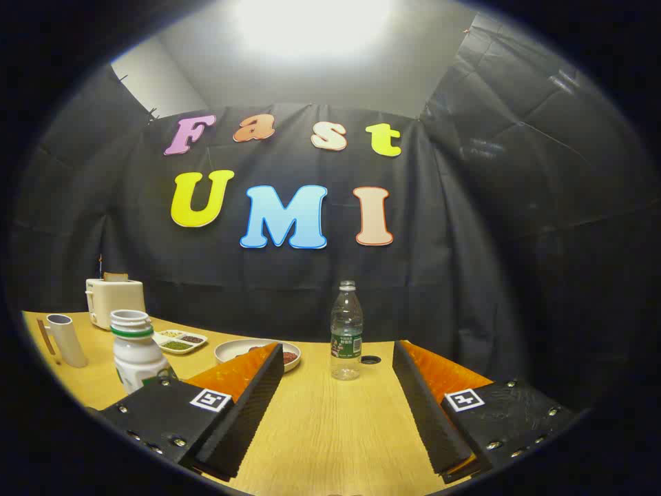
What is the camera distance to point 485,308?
0.573 m

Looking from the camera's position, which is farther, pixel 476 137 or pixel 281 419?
pixel 476 137

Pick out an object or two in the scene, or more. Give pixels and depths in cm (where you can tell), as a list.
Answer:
- divided dish (178, 341): 44.2 cm
- cream toaster (114, 300)
- round plate (229, 354)
- grey cup (65, 339)
- clear bottle (346, 330)
- white jar (134, 350)

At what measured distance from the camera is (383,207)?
2.972 feet

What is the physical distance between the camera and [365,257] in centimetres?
85.5

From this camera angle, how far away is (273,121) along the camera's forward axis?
984 mm

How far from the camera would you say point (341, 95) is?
1121 mm

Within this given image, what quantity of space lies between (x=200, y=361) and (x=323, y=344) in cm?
33.8

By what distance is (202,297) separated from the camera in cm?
80.5

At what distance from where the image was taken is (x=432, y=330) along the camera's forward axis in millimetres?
730

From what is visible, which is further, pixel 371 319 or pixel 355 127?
pixel 355 127

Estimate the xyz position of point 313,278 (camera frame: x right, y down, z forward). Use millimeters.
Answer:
(-64, 131, 836)

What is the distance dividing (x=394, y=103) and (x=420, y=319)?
1.397 meters

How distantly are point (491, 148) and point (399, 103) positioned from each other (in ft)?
2.818

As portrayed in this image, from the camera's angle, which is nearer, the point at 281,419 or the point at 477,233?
the point at 281,419

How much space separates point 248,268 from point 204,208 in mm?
390

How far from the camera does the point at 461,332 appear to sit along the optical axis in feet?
2.024

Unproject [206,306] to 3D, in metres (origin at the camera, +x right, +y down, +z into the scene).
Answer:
(-0.509, 0.265, 0.798)
